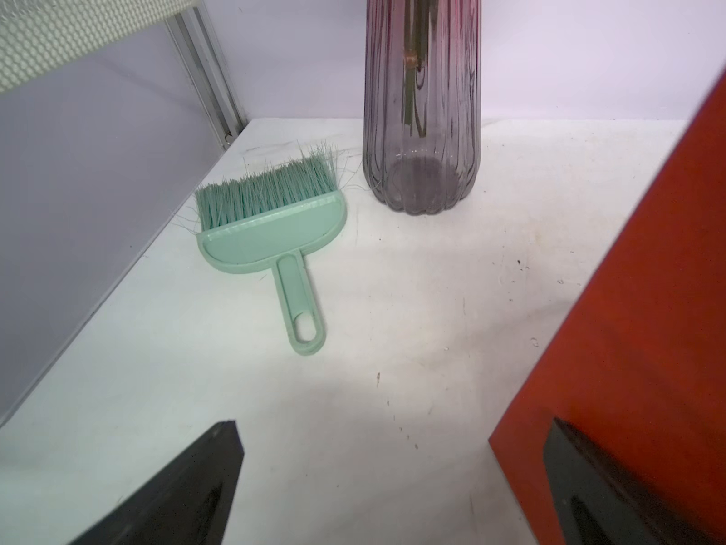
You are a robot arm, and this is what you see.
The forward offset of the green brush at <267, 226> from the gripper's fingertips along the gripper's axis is 18.3 centimeters.
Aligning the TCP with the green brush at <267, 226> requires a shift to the left.
